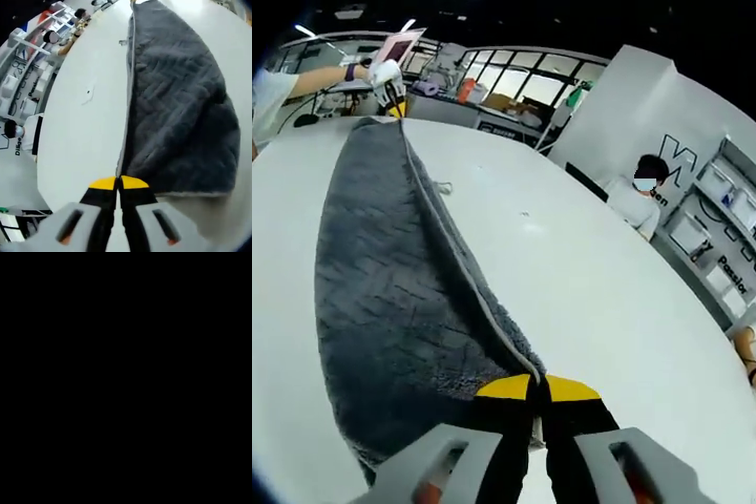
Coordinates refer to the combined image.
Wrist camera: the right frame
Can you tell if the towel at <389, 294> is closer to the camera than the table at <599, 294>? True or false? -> true
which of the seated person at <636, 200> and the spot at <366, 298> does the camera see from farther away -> seated person at <636, 200>
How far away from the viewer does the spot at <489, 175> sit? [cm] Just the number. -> 50
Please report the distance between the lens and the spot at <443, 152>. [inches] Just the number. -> 20
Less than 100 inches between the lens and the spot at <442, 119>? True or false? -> true
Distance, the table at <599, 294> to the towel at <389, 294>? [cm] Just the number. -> 29
